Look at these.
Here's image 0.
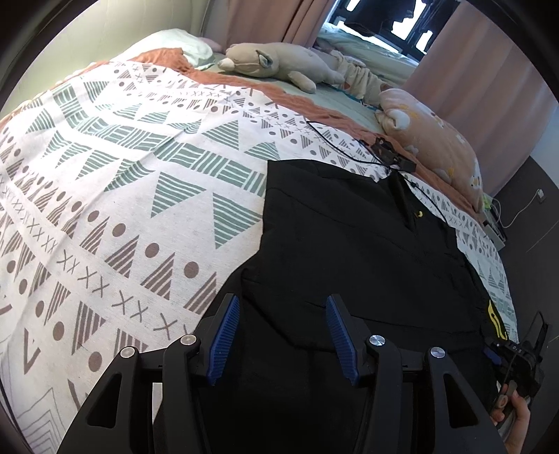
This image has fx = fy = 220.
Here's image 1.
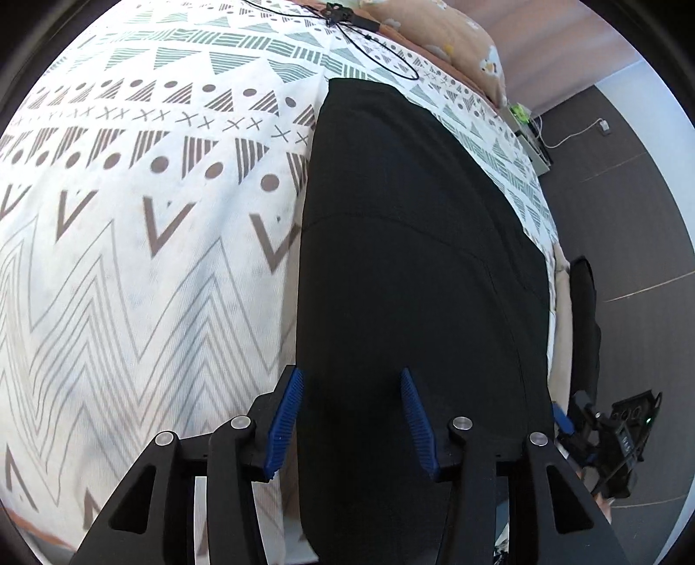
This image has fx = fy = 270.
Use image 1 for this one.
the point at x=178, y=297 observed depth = 13.0 centimetres
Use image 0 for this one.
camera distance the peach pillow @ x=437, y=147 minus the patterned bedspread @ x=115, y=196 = 44.2 centimetres
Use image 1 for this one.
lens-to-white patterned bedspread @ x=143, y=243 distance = 12.4 centimetres
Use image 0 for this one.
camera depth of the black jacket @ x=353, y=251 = 25.0 centimetres
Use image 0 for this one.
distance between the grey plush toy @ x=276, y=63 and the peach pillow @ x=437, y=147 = 73.9 centimetres
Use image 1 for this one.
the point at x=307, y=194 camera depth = 17.6 centimetres
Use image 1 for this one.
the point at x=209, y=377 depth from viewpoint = 13.0 centimetres
